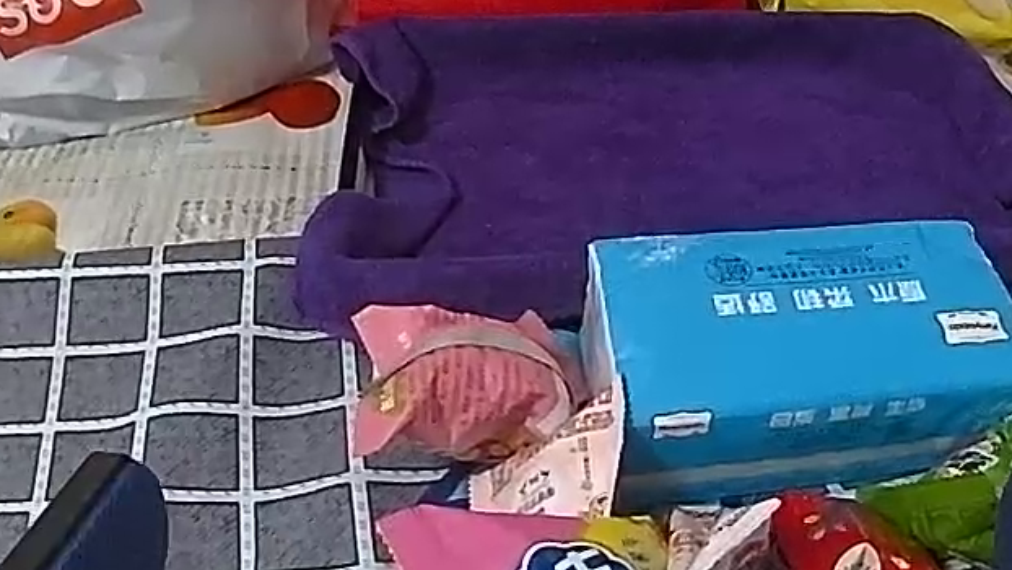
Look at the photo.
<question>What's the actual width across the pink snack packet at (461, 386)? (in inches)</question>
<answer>1.9 inches.</answer>
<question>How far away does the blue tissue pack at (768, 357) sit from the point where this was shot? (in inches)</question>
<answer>12.8 inches.</answer>
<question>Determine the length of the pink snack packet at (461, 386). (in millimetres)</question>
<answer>70 millimetres.</answer>
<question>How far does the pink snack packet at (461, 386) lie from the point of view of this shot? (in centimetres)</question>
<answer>32.0 centimetres.</answer>
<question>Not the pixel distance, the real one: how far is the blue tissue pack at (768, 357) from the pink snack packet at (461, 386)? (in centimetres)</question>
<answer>10.2 centimetres.</answer>
